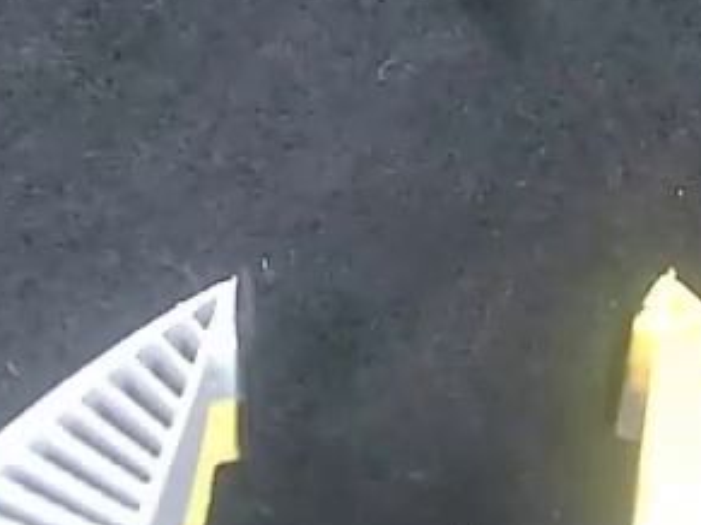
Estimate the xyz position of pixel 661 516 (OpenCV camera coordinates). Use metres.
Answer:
(0.025, 0.020, 0.090)

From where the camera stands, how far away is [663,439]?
0.100m

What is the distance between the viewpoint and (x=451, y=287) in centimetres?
15.4

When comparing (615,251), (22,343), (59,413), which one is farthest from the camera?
(615,251)

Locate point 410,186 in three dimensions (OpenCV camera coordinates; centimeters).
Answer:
(0.8, -1.1, 15.2)

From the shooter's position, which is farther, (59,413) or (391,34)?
(391,34)

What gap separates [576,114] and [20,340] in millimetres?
83

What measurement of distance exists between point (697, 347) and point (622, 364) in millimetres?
47

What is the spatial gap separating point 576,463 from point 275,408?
1.75 inches

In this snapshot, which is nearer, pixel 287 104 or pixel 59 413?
pixel 59 413

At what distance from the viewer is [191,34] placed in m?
0.145

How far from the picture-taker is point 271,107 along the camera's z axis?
0.148m

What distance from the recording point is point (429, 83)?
15.3 centimetres

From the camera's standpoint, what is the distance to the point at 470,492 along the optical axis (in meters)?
0.155

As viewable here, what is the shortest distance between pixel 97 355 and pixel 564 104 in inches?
2.92

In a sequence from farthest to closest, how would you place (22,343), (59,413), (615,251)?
(615,251), (22,343), (59,413)

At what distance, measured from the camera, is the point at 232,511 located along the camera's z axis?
0.481 ft

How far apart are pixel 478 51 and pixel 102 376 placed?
2.95 inches

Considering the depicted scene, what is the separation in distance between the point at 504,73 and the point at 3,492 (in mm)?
93

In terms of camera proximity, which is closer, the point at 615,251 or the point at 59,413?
the point at 59,413

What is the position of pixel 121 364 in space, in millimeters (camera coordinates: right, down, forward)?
(-23, 10, 111)

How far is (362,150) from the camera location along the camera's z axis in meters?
0.151

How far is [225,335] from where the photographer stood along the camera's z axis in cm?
11.7
